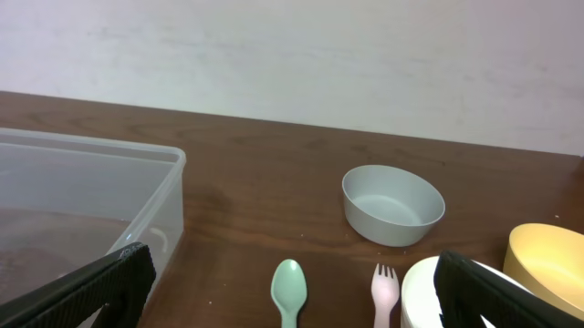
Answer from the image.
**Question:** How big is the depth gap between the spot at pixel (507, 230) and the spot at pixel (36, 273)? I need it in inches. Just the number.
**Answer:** 4.3

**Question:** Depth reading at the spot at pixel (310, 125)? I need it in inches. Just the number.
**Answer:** 23.7

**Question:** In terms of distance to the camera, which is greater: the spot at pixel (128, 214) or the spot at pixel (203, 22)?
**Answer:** spot at pixel (203, 22)

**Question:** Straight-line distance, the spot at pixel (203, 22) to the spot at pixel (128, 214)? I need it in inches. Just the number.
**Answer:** 14.4

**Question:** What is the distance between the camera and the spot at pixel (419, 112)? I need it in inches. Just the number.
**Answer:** 22.3

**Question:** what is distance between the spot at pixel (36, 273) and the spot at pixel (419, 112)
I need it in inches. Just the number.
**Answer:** 23.6

